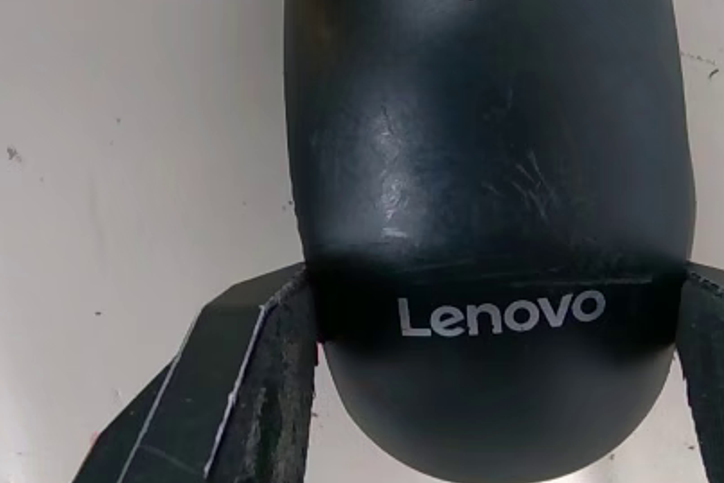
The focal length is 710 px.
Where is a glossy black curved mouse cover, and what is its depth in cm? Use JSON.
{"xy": [489, 158], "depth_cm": 8.6}
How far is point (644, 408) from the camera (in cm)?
9.5
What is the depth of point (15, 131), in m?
0.135
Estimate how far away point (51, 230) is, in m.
0.133
